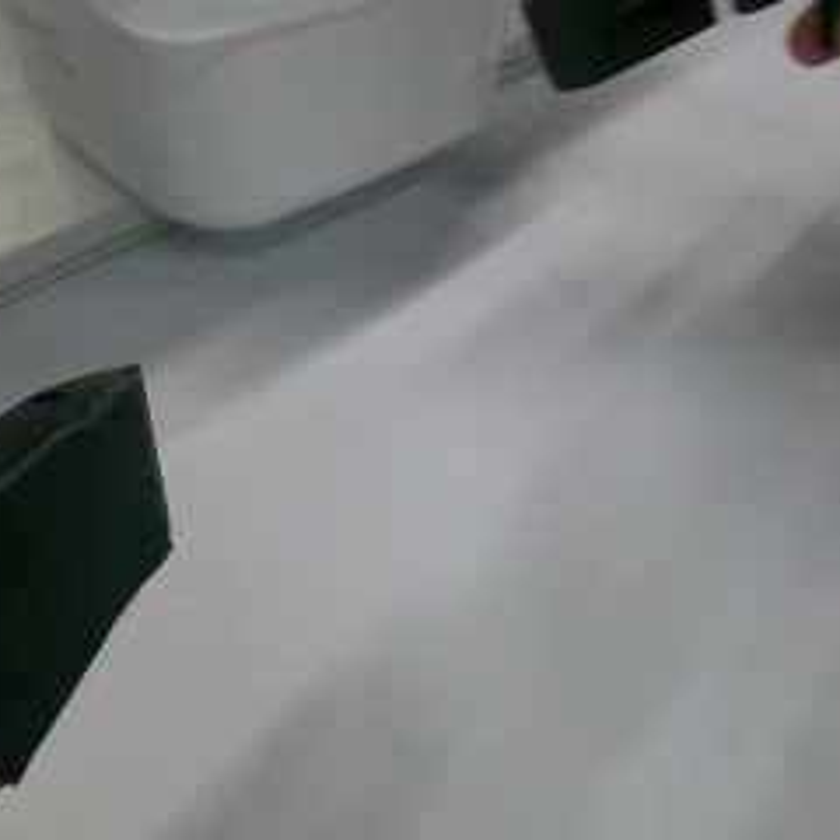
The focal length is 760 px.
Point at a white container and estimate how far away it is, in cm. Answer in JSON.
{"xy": [243, 103], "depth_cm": 17.3}
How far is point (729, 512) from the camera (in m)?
0.180
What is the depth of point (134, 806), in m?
0.126
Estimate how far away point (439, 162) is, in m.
0.259
